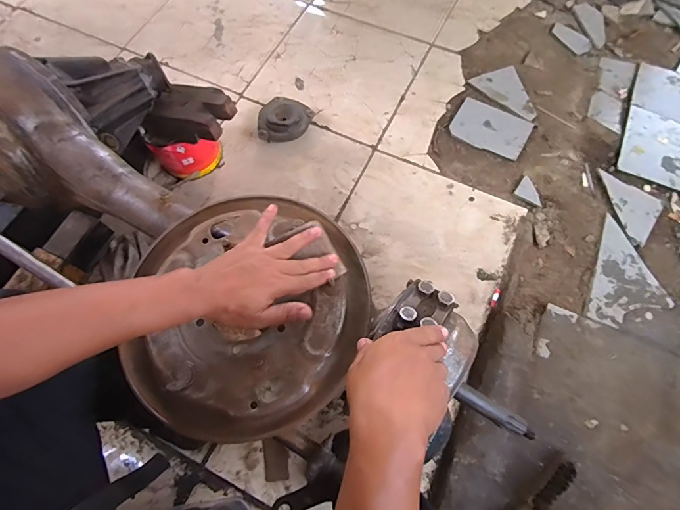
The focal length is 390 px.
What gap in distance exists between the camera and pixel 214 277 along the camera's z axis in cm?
41.6

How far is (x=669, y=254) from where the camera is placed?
2.875 feet

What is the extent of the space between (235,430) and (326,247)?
234mm

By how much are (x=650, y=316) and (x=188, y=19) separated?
140.0cm

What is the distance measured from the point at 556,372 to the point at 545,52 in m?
0.876

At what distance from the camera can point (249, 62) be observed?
110.1 cm

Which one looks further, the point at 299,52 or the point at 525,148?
the point at 299,52

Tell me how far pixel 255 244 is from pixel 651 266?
88.3 cm

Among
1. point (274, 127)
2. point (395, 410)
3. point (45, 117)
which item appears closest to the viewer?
point (395, 410)

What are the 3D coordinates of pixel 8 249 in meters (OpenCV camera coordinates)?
(-0.448, -0.008, 0.530)

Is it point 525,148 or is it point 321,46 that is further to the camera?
point 321,46

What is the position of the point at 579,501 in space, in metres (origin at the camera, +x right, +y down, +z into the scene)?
(0.422, 0.433, 0.689)

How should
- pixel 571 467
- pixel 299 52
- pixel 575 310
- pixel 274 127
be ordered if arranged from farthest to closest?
pixel 299 52 > pixel 274 127 > pixel 575 310 > pixel 571 467

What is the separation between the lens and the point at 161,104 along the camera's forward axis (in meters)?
0.791

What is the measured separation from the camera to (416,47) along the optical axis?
1.116 metres

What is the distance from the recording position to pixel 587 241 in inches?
34.95

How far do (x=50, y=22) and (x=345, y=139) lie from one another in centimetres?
92.9

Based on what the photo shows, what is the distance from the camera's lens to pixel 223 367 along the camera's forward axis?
452mm

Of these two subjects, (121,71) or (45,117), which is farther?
(121,71)

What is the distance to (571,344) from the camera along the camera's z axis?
794mm

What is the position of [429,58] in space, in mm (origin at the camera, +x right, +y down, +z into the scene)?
(250, -550, 1098)

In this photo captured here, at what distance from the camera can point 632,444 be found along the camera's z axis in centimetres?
72.8

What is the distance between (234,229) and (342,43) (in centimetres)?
84.2
